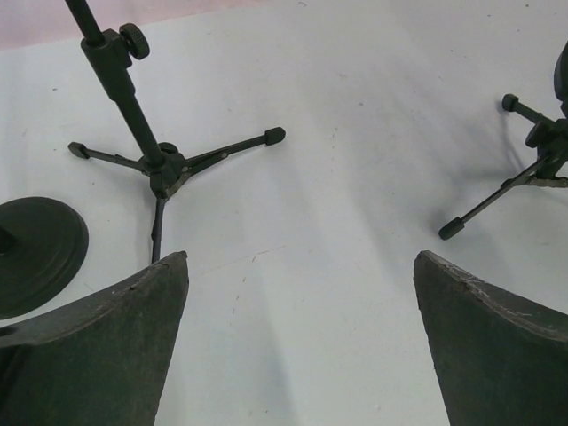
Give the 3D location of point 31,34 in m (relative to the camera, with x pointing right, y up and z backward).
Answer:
(-0.342, 0.243, -0.533)

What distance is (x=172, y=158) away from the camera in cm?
33.7

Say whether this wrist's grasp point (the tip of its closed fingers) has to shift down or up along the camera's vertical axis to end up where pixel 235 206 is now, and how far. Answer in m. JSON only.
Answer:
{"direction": "up", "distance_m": 0.025}

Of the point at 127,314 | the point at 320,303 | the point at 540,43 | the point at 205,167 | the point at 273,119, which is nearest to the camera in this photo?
the point at 127,314

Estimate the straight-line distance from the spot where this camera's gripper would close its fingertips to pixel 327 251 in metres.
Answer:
0.17

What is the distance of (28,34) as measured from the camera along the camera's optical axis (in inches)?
20.96

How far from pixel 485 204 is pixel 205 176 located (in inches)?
10.01

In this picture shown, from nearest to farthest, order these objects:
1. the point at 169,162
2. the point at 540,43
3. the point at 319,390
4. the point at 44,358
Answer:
the point at 44,358 < the point at 319,390 < the point at 169,162 < the point at 540,43

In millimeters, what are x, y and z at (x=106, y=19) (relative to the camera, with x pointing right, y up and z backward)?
(-245, 269, -539)

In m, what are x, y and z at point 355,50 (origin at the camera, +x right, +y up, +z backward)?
(0.089, 0.204, -0.472)

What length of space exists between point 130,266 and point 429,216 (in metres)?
0.26

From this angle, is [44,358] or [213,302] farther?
[213,302]

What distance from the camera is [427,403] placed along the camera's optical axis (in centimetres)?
25.0

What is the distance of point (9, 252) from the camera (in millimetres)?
321

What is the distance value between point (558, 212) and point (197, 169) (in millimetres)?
328

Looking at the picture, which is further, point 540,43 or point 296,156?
point 540,43

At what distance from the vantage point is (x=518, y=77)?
42.5 cm

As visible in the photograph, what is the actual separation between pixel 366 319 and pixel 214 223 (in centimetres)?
15.4

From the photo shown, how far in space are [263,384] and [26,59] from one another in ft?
1.64

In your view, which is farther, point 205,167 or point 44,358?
point 205,167

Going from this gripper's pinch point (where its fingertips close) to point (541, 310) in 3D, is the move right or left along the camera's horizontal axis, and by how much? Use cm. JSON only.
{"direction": "right", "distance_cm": 5.3}

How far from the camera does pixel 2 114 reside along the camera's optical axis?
44.3 cm

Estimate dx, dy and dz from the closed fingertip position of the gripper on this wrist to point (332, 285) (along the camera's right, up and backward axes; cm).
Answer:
(3.2, -3.8, -15.3)

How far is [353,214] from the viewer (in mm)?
338

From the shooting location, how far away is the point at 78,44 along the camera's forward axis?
0.51m

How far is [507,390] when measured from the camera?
79mm

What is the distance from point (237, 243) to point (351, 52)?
11.51 inches
